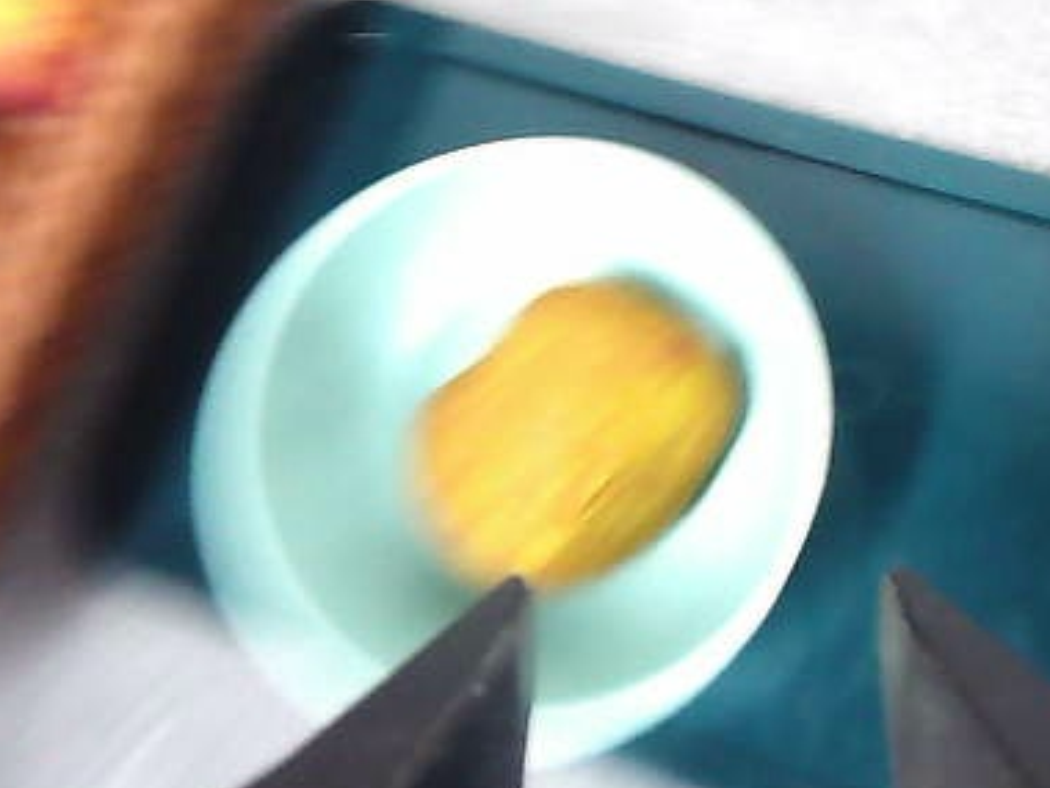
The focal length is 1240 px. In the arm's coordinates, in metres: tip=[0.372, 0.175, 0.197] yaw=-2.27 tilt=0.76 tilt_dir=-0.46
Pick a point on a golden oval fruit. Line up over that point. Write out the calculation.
Golden oval fruit: at (576, 429)
Spot straight below the gripper: (856, 717)
Gap right in the picture: about -0.050 m
Gap up in the picture: about 0.051 m
Picture right, in the arm's axes = (cos(yaw), sin(yaw)) = (cos(-2.27), sin(-2.27)) = (-0.644, -0.765)
Picture up, in the arm's axes = (-sin(yaw), cos(yaw)) = (0.765, -0.644)
Move = gap right * picture right + gap up * picture up = -0.050 * (-0.644, -0.765) + 0.051 * (0.765, -0.644) = (0.071, 0.005) m
Goal = tip + move = (0.372, 0.175) + (0.071, 0.005) = (0.443, 0.180) m
Length of the move = sqrt(0.071^2 + 0.005^2) = 0.071 m
Lined up before the move (within 0.02 m)? 0.071 >= 0.02, so no
